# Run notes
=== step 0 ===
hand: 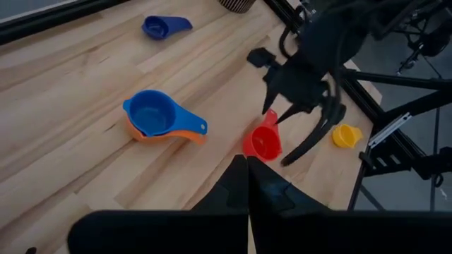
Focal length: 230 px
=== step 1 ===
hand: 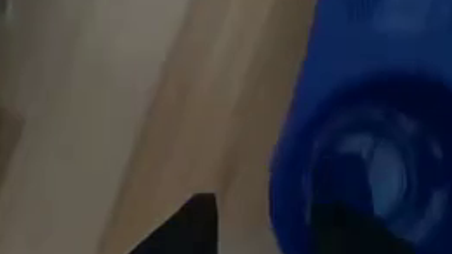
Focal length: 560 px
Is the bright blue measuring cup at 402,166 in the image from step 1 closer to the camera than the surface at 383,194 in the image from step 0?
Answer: yes
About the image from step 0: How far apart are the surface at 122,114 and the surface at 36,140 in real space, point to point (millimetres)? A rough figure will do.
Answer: 126 mm
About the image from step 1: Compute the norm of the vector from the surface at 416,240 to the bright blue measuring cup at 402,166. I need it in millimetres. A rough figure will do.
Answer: 17 mm
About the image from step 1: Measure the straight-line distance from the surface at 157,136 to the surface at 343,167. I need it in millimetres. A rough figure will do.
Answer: 41 mm
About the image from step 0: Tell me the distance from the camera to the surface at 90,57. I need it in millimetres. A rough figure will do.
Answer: 415 mm
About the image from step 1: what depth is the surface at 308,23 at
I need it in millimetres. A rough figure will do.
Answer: 129 mm
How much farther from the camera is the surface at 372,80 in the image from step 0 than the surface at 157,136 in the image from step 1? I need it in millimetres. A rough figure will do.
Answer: 593 mm
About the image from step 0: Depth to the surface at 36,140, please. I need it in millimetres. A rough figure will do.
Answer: 335 mm
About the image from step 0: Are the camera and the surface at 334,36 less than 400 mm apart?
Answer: yes
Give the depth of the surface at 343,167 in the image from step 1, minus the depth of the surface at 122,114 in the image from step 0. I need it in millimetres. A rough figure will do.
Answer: -283 mm
